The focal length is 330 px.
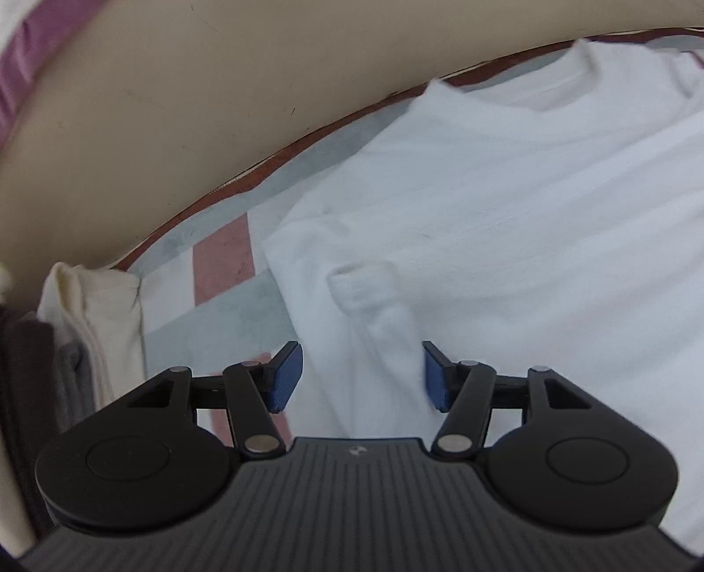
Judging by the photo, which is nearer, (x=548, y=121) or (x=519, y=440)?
(x=519, y=440)

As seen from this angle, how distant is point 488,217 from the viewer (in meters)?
0.185

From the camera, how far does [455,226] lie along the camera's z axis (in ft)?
0.623

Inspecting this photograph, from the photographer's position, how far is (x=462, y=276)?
7.10 inches

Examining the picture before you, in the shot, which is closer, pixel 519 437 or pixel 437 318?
pixel 519 437

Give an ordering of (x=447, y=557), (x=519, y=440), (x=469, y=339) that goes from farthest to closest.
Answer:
(x=469, y=339), (x=519, y=440), (x=447, y=557)

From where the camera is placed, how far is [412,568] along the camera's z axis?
0.111 feet

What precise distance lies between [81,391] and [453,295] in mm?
309

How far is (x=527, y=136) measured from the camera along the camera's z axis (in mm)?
190

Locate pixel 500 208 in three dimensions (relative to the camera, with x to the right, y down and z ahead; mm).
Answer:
(88, -48, 184)

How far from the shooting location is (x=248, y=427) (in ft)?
0.229

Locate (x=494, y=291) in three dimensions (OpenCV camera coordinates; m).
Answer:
(0.077, 0.002, 0.172)

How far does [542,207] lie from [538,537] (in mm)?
187

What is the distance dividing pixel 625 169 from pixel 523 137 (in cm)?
8.0

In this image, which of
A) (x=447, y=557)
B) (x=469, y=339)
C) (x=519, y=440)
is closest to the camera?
(x=447, y=557)

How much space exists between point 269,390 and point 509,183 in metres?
0.180

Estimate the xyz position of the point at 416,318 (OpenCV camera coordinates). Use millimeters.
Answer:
(33, 17, 179)

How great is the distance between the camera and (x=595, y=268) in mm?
154

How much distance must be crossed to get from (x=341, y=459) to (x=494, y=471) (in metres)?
0.030

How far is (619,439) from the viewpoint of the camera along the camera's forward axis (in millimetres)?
52

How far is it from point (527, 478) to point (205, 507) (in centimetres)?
5.9

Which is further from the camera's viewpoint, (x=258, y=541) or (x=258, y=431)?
(x=258, y=431)

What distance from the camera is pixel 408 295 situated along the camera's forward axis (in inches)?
7.24
